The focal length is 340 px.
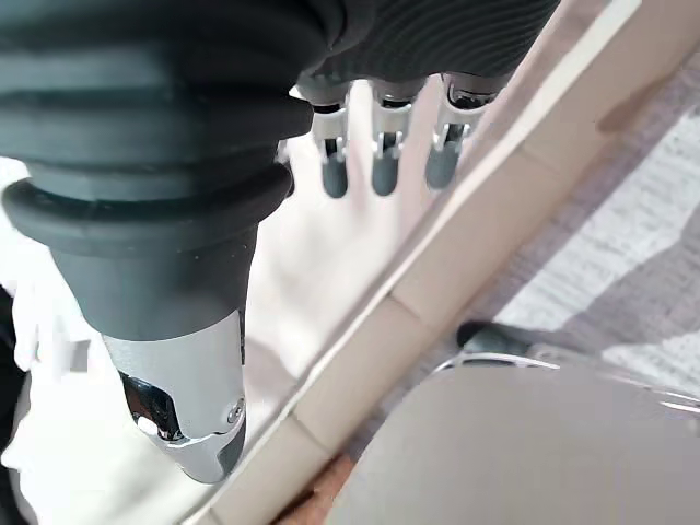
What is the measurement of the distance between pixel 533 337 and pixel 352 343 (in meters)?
0.305

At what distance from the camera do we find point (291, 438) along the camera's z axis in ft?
1.459

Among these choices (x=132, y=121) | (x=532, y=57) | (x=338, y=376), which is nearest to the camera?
(x=132, y=121)

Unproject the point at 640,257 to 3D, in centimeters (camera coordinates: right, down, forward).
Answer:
(42.1, -3.0, 47.4)

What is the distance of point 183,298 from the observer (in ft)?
0.208

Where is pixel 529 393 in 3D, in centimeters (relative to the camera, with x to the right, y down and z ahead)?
(10.8, 6.2, 19.0)

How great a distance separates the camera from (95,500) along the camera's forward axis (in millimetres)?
380

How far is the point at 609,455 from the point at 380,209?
228mm

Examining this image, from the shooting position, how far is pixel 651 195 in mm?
470

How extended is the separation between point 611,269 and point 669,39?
284 mm

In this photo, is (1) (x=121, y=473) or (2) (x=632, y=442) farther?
(1) (x=121, y=473)

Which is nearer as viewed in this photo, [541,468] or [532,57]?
[541,468]

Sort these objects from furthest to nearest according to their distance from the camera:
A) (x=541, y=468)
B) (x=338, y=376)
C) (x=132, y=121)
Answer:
(x=338, y=376) > (x=541, y=468) > (x=132, y=121)

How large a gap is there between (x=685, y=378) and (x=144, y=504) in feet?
2.295

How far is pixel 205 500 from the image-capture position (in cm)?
46.6

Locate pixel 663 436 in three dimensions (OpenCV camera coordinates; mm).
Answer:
(157, 75, 163)

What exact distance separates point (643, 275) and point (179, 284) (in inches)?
24.00

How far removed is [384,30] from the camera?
0.077m

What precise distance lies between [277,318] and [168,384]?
27.5 centimetres

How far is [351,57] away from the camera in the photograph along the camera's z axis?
3.42 inches

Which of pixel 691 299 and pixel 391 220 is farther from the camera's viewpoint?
pixel 691 299

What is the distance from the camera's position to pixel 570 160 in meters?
0.344

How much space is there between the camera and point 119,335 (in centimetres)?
6.5
